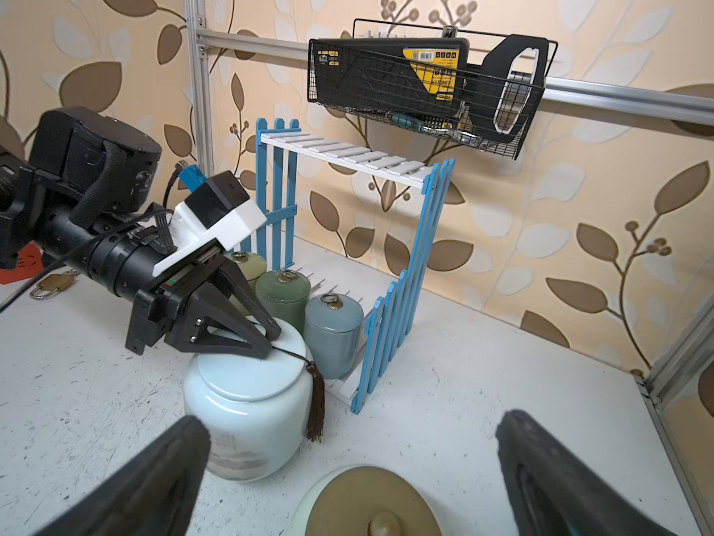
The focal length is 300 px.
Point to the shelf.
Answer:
(400, 300)

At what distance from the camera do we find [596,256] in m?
0.559

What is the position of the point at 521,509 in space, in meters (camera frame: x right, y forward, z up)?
(0.046, 0.086, -0.062)

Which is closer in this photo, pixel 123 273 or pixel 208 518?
pixel 123 273

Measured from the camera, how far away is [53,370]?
386 mm

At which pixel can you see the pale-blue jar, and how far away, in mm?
(246, 417), 247 mm

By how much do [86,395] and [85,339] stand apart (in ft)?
0.352

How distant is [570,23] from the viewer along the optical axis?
0.460 m

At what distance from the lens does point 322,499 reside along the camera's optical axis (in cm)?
22.5

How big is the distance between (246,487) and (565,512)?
0.337m

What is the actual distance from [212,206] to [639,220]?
0.652 metres

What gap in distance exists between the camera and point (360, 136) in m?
0.676

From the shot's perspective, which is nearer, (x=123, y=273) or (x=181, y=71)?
(x=123, y=273)

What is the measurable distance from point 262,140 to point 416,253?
0.927 feet

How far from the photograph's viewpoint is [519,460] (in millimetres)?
87

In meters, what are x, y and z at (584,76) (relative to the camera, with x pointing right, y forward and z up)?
(0.355, 0.476, 0.280)

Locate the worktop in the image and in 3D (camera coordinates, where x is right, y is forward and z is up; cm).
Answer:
(51, 394), at (-37.6, 36.1, -14.5)

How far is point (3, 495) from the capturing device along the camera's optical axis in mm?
276

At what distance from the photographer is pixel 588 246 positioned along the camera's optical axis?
1.837 feet

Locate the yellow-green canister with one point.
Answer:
[248, 268]

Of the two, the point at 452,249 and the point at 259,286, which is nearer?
the point at 259,286
